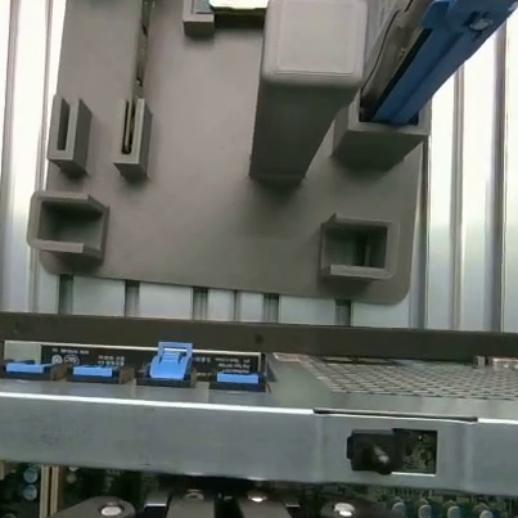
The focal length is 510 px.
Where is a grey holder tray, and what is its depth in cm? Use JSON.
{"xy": [193, 223], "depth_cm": 29.1}
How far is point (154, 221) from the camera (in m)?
0.292
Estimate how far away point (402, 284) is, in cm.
27.9
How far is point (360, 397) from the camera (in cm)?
13.8
